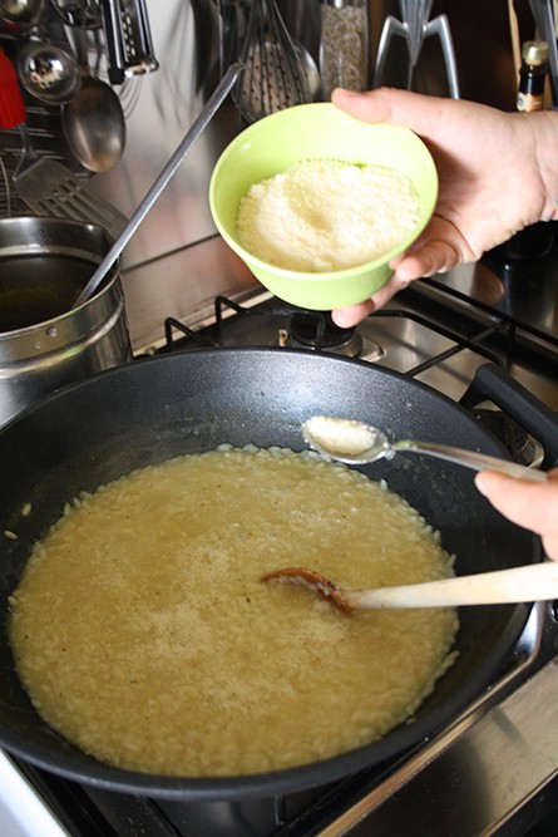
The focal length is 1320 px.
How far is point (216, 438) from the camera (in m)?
1.061
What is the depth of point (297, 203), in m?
0.902
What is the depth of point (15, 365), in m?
0.937
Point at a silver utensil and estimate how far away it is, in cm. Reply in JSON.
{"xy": [161, 181], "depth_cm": 94.3}
